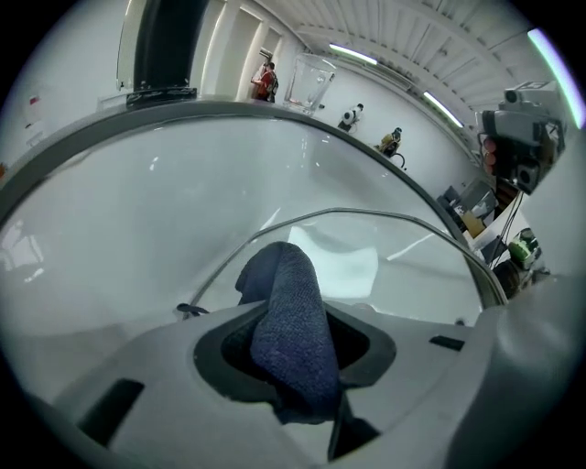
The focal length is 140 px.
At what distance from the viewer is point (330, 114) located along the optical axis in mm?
3323

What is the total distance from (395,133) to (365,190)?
3.796 m

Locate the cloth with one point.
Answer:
[291, 316]

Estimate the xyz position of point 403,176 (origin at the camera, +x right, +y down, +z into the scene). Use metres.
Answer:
(0.194, -0.099, 0.190)

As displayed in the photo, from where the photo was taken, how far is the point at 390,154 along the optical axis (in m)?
2.554

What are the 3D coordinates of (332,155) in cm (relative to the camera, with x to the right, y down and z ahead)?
(7.2, -13.5, 21.5)

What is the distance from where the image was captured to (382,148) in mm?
2601

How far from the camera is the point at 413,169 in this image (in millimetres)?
2984

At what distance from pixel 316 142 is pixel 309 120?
40 millimetres

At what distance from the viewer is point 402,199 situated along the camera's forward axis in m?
0.200

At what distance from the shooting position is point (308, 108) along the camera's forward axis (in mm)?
206

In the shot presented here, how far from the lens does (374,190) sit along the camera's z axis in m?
0.215

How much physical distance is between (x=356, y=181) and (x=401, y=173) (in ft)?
0.270

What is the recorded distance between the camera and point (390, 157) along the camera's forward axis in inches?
102.29
